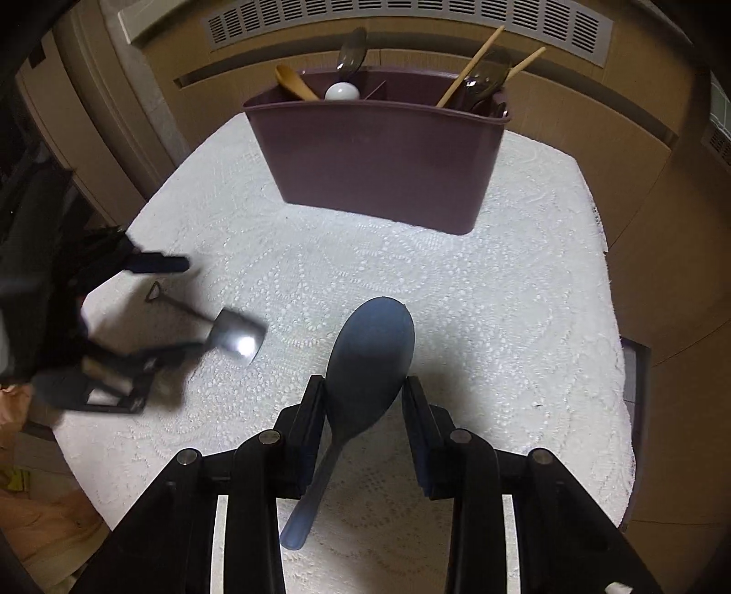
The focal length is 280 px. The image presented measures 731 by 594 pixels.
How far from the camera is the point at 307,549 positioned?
4.76 inches

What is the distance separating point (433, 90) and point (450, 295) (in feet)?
0.535

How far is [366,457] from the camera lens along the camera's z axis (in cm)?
14.7

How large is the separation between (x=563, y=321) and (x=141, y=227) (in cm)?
46.2

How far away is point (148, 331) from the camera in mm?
200

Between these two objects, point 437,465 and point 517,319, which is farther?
point 517,319

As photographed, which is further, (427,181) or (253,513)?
(427,181)

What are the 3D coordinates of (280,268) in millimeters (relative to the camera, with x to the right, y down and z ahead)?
(-64, -33, 212)

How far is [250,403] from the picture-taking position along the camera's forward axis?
16.7cm

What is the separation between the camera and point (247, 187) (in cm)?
26.7

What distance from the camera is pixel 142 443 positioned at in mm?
154

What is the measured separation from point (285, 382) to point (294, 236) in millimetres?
121

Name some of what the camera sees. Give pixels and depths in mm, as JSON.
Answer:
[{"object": "bin", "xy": [379, 155], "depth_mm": 166}, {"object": "blue spoon", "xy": [370, 352], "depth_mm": 107}, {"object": "cloth", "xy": [501, 297], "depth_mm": 183}]

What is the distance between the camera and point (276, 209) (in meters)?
0.244

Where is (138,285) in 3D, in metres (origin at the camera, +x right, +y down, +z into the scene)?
(-0.237, -0.026, 0.226)

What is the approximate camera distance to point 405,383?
0.115 metres

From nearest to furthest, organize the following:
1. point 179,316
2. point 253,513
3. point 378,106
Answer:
point 253,513 < point 378,106 < point 179,316

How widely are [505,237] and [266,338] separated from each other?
0.202 m
